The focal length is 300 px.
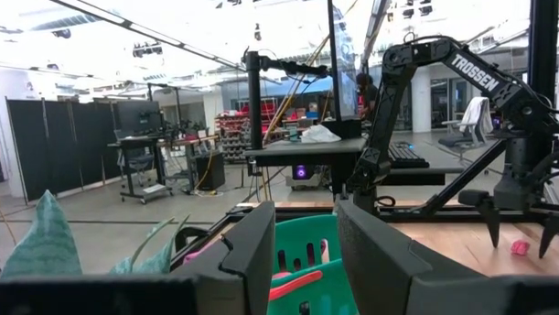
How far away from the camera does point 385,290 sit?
0.222ft

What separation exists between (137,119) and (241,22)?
2156 millimetres

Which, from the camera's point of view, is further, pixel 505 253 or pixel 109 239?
pixel 109 239

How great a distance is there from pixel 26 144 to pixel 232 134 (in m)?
2.75

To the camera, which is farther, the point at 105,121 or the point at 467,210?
the point at 105,121

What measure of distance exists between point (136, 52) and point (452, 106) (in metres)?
5.13

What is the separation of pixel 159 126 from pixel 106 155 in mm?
1160

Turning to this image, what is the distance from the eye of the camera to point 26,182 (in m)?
3.83

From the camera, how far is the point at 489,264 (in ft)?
1.63

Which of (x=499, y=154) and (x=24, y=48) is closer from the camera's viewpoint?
(x=499, y=154)

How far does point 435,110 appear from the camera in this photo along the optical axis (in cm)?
456.9

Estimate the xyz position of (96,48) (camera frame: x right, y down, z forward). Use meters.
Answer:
(-3.017, -1.802, 4.866)

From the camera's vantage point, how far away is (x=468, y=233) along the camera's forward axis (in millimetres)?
610

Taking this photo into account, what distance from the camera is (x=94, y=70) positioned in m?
4.88

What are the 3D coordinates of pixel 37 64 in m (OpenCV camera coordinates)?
(-3.631, -1.396, 4.428)

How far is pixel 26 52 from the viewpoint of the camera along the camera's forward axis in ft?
14.16

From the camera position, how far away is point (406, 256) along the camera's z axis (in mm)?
65

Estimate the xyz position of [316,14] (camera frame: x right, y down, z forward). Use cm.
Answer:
(54.7, -214.3, 444.8)

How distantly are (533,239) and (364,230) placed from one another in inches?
26.96

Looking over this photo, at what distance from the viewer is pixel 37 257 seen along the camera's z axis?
20.3cm

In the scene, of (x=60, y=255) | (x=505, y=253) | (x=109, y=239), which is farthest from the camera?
(x=109, y=239)

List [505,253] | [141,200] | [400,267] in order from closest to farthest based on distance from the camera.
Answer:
1. [400,267]
2. [505,253]
3. [141,200]

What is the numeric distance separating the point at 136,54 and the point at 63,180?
2290mm
